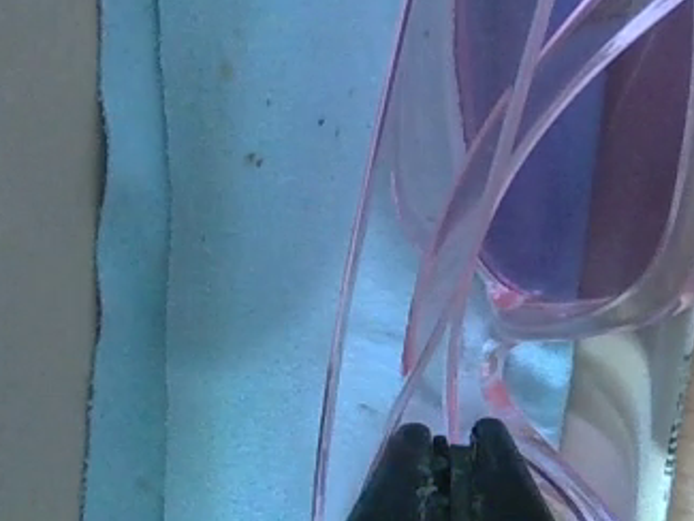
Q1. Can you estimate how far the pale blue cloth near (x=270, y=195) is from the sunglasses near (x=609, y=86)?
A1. Going straight from the sunglasses near (x=609, y=86) to the pale blue cloth near (x=270, y=195) covers 4.6 cm.

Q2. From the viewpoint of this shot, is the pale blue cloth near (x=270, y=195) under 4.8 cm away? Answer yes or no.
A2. no

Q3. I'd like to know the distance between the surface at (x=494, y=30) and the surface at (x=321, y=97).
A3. From the surface at (x=494, y=30) to the surface at (x=321, y=97) it is 2.4 cm.

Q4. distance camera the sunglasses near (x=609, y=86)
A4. In camera coordinates, the sunglasses near (x=609, y=86) has a depth of 10.3 cm.

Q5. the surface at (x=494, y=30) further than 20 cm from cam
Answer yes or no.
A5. no

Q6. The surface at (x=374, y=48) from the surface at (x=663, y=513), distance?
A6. The estimated distance from the surface at (x=663, y=513) to the surface at (x=374, y=48) is 7.3 cm.

